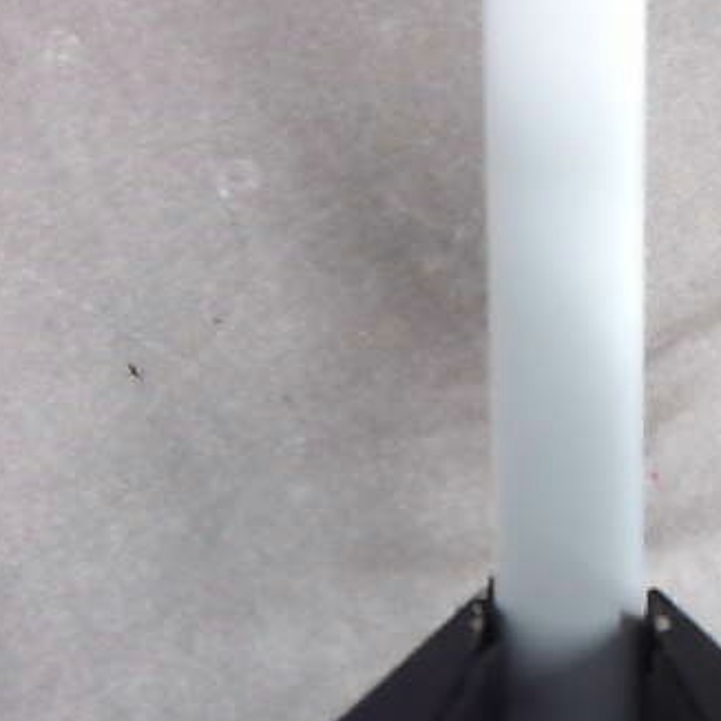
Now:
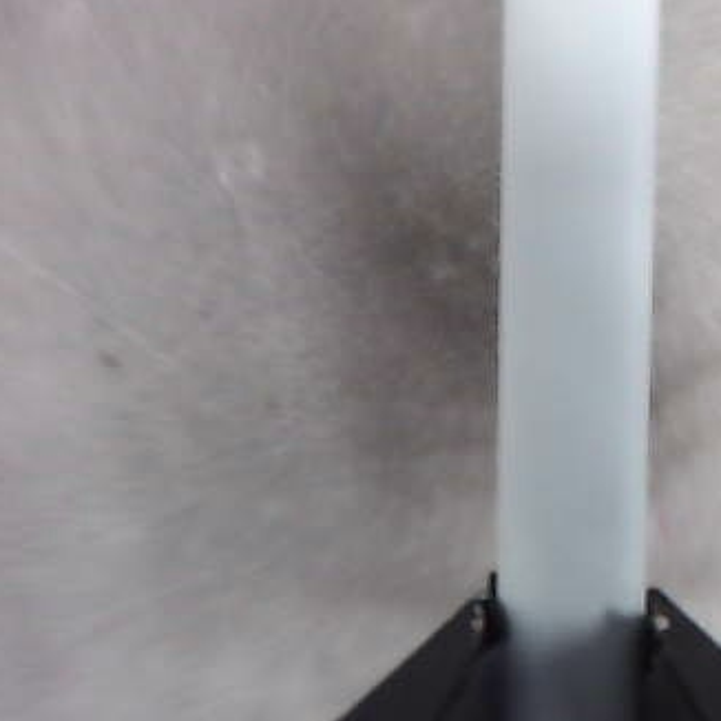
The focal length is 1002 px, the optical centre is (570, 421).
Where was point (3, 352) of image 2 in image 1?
[34, 370]
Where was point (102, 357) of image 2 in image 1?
[127, 367]
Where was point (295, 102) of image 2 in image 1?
[283, 116]
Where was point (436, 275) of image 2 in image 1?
[428, 267]
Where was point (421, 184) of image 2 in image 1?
[408, 183]
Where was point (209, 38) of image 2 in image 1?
[197, 61]
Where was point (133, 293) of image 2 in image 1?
[150, 305]
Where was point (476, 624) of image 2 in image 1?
on the gripper
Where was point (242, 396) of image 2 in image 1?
[259, 393]
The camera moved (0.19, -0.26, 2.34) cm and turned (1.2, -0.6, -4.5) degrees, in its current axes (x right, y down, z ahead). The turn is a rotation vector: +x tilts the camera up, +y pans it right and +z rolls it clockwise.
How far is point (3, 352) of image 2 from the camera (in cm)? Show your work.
Same point in image 1: (34, 370)
Lens distortion: small
With the camera's turn undone = (34, 370) rotated by (-1.2, 0.6, 4.5) degrees = (53, 350)
Shift in x = 53 − 3 = 50 px
Pixels from centre = 53 − 570 = -517 px
Depth = (focal length × move right − pixels from centre × move ahead) / shift = (1002 × 0.19 − (-517) × 2.34) / 50 = (190.38 − (-1209.78)) / 50 = 1400.16 / 50 = 28.0 cm
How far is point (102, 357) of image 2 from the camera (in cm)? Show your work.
Same point in image 1: (127, 367)
Lens distortion: small
With the camera's turn undone = (127, 367) rotated by (-1.2, 0.6, 4.5) degrees = (145, 354)
Shift in x = 145 − 102 = 43 px
Pixels from centre = 145 − 570 = -425 px
Depth = (focal length × move right − pixels from centre × move ahead) / shift = (1002 × 0.19 − (-425) × 2.34) / 43 = (190.38 − (-994.5)) / 43 = 1184.88 / 43 = 27.6 cm
